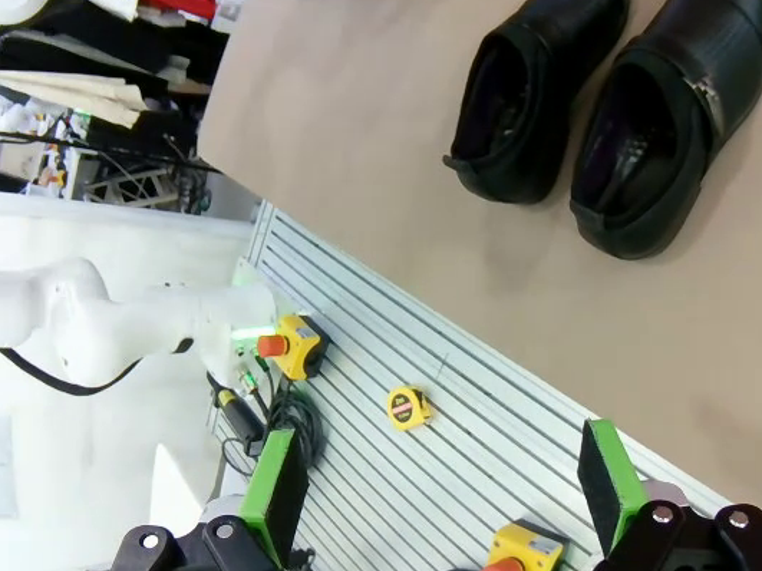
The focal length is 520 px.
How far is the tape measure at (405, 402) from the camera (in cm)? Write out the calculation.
Real size ≈ 5.6 cm
Endpoints: (401, 388), (414, 427)
Size in the image = √((414 − 401)² + (427 − 388)²) = 41 px
Distance from the camera = focal length × real size ÷ size in the image = 520 × 5.6 ÷ 41 = 71.0 cm
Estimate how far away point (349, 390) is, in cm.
78.9
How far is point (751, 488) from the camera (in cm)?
31.2
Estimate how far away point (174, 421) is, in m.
2.055
